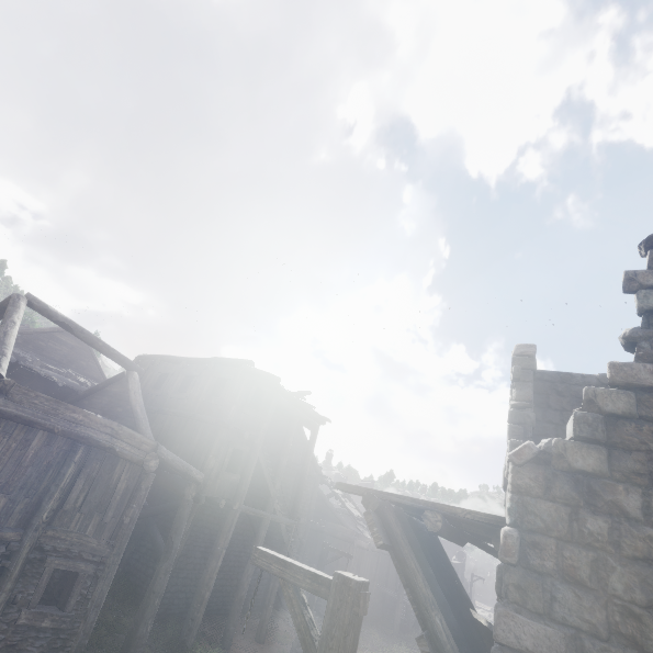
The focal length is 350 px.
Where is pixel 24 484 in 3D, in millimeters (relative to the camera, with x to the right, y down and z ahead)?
(-7530, 3975, 8673)

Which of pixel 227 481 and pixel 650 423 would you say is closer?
pixel 650 423

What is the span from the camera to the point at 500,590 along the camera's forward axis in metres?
4.30

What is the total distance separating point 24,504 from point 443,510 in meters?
10.1

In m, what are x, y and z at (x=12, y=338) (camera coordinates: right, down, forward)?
(-9.16, 0.39, 10.27)

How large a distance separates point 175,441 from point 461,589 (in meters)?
12.2

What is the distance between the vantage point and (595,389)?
4.81 meters

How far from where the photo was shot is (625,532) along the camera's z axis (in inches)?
156

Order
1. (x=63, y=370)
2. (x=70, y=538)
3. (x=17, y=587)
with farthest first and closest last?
(x=63, y=370), (x=70, y=538), (x=17, y=587)

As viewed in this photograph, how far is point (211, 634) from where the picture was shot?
571 inches

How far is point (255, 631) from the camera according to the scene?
54.3 feet

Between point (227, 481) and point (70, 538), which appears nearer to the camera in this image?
point (70, 538)

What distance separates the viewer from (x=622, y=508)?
13.4 feet

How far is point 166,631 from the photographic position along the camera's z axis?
42.3 feet

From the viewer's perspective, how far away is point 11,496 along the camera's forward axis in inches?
333

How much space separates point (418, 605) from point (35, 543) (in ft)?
31.6

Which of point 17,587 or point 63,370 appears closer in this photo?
point 17,587

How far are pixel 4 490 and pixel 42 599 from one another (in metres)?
4.74

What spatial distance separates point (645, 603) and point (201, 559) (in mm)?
16966

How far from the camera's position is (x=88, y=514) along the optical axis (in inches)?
384

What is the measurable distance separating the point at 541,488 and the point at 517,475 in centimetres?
30

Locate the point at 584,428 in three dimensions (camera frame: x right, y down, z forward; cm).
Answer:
(340, 137, 458)

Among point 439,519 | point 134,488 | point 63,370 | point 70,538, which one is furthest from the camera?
point 63,370
